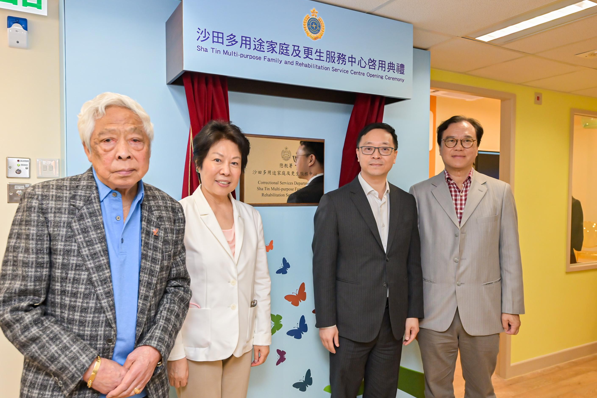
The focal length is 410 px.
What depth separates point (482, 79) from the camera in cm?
373

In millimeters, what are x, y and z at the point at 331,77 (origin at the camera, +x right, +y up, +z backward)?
(180, 673, -2262)

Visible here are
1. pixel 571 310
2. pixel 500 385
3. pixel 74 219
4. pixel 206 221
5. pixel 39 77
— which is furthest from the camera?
pixel 571 310

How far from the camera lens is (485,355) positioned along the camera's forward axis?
229 centimetres

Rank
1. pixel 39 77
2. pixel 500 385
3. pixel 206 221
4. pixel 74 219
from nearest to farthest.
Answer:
pixel 74 219 → pixel 206 221 → pixel 39 77 → pixel 500 385

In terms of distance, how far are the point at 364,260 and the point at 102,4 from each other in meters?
1.83

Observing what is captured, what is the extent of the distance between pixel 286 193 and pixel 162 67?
974 millimetres

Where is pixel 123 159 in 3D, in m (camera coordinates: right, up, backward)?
(-0.54, 0.12, -1.24)

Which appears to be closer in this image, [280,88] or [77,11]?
[77,11]

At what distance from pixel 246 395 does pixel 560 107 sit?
416 centimetres

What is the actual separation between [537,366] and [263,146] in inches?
140

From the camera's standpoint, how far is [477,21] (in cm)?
254

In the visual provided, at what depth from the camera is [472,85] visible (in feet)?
12.0

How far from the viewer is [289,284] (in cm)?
246

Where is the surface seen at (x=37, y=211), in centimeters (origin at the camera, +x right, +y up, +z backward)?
(-74, -3, -113)

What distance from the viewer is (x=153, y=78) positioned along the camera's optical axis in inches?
82.0

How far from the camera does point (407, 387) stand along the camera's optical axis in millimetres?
2767

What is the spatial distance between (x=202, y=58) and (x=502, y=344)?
11.8 ft

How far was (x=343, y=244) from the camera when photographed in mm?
2155

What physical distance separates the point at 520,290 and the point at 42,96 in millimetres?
2799

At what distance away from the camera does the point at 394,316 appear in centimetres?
217

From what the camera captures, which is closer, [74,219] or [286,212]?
[74,219]

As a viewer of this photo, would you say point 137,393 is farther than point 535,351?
No
